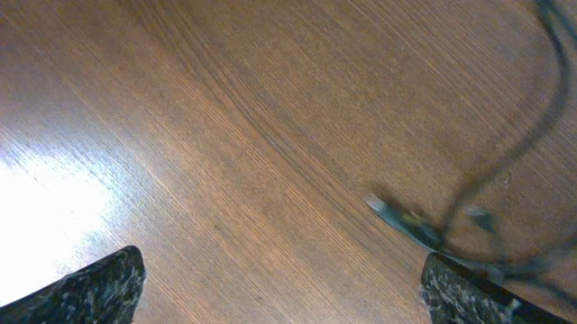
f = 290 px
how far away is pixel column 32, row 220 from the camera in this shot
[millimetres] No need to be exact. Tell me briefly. Approximately 305 mm.
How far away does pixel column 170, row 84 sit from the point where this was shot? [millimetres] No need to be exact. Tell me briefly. The camera is 306 mm from pixel column 170, row 84.
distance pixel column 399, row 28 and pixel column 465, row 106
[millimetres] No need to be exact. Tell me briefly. Close to 103 mm.
